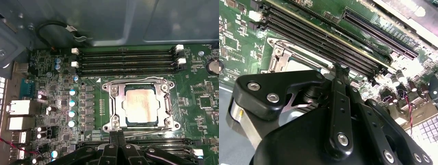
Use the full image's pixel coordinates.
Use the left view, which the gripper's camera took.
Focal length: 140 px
Does the cpu cover at (163, 88) sit beyond the 40 centimetres mark from the camera? Answer yes or no. Answer: no
In this image, which is closer: the point at (149, 148) or the point at (66, 83)? Tell me briefly. Answer: Pretty sure it's the point at (149, 148).
Find the distance between the point at (166, 101) and the camera. Report lengths in centimeters. Tell me briefly. Answer: I'd say 18.2 centimetres.
Guess how far the point at (35, 28) is from the lens. Report lengths in centimeters. Tell me briefly. Answer: 15.6 centimetres or so.
